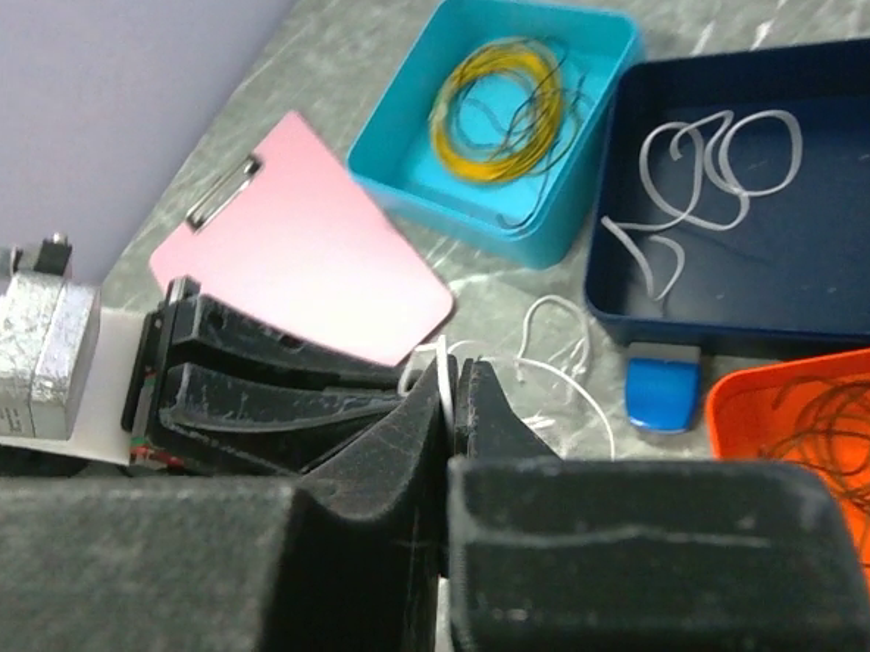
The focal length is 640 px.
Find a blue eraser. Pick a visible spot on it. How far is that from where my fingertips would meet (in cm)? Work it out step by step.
Where the fingertips would meet: at (464, 376), depth ≈ 14.9 cm
Blue eraser: at (662, 376), depth ≈ 38.3 cm
Ahead = object depth - fingertip depth = 38.3 - 14.9 = 23.4 cm
Right of the fingertips ≈ 11.0 cm
Down from the fingertips ≈ 2.9 cm
Total distance = √(ahead² + right² + down²) = √(23.4² + 11.0² + 2.9²) = 26.0 cm
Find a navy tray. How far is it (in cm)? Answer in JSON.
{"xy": [813, 281], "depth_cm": 38.6}
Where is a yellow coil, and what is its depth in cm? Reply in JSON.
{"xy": [515, 58], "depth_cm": 53.2}
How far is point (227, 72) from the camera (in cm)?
71.0
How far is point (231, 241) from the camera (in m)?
0.61
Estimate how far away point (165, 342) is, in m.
0.24
